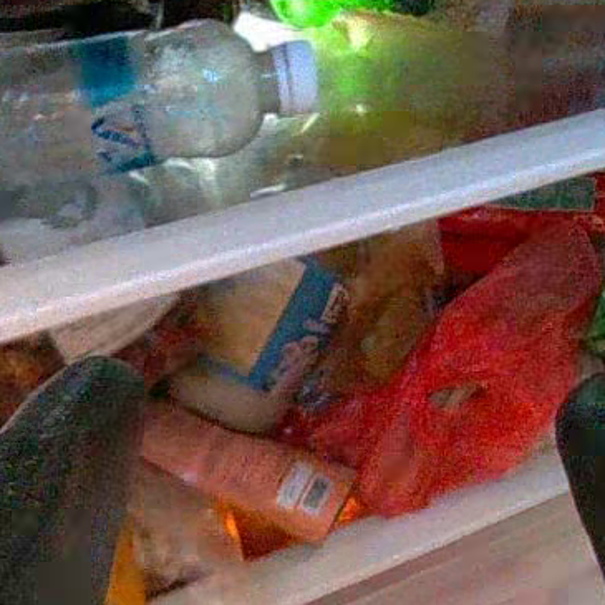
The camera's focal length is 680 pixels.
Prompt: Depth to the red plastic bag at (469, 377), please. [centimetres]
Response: It's about 36.0 centimetres away.

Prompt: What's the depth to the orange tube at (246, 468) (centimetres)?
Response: 36.3 centimetres, roughly.

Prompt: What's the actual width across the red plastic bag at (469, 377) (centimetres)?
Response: I'd put it at 8.6 centimetres.

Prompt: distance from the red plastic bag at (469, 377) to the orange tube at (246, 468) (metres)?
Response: About 0.129 metres, straight-line.

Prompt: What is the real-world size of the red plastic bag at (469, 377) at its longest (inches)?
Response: I make the red plastic bag at (469, 377) about 6.8 inches.

